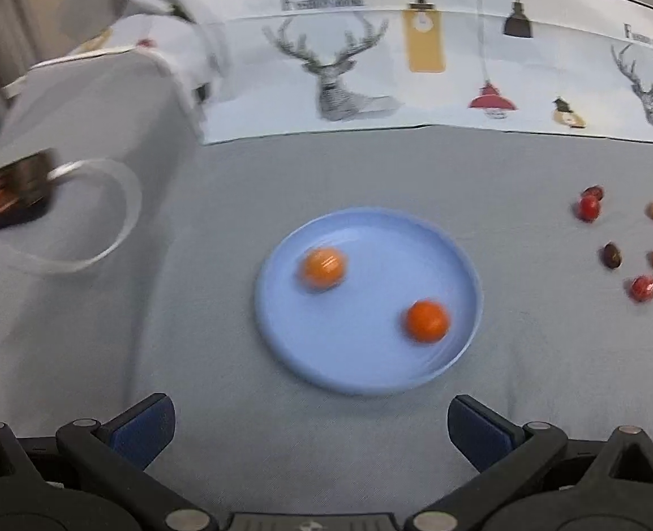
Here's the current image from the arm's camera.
Quick one: how much further out is the point at (x=472, y=308) than the point at (x=1, y=312) (cm)?
Answer:
14.1 centimetres.
Relative to the point at (x=567, y=356), how far back does the point at (x=11, y=19) sit (cm)?
Answer:
27.6 centimetres.
In the actual world, the point at (x=10, y=352) is how far from the point at (x=11, y=19) (cm)?
Answer:
89.3 centimetres.
How far does the point at (x=306, y=105) lie from the point of view of this shot (cm)?
Answer:
61.4 centimetres.
Which sits further from the lens, the point at (x=587, y=107) or the point at (x=10, y=352)?
Answer:
The point at (x=587, y=107).
how far away is the point at (x=1, y=312) from the point at (x=472, y=308)
Answer in cm.
Answer:
38.1 centimetres.
